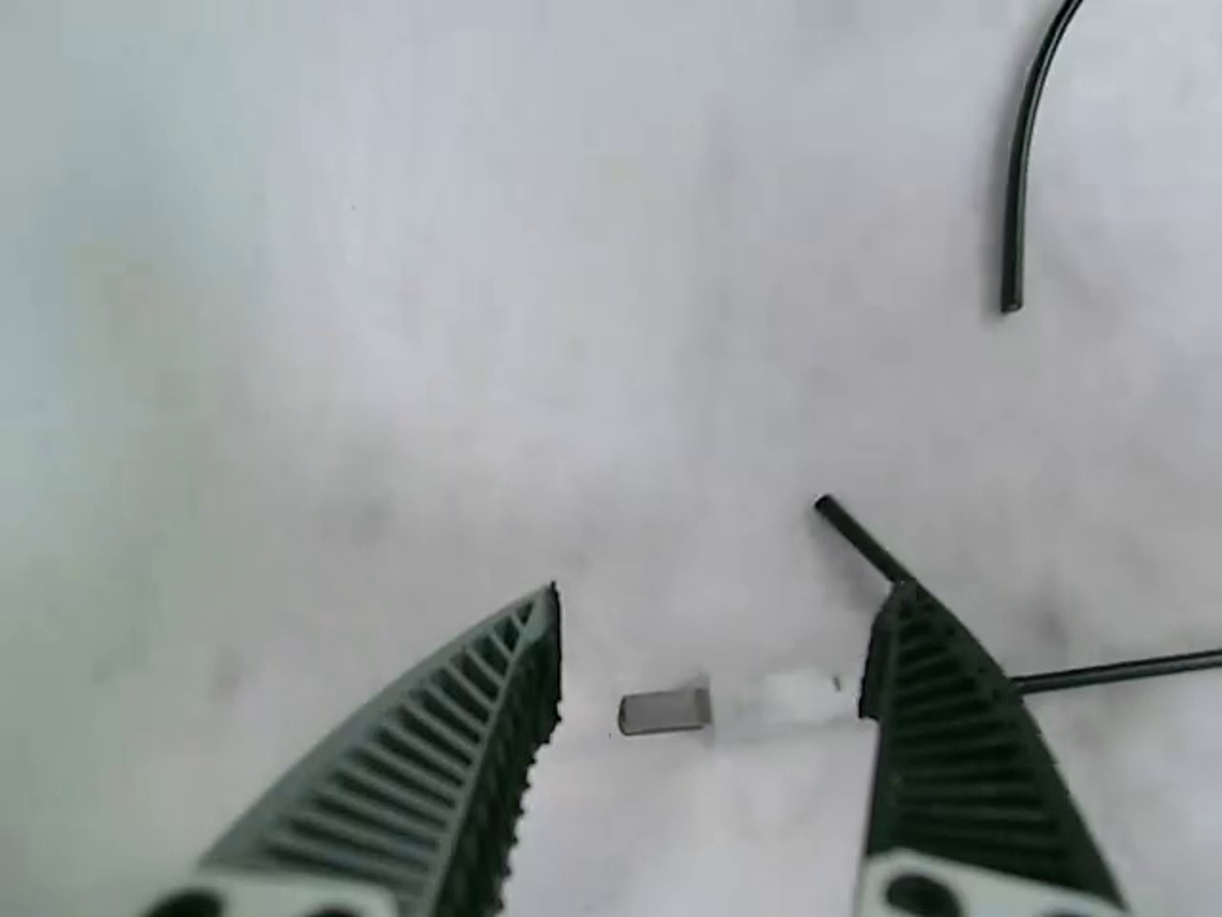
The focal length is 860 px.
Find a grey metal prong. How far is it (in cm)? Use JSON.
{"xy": [669, 713], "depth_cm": 16.3}
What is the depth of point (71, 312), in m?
0.185
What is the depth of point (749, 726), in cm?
16.2
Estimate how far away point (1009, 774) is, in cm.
8.9
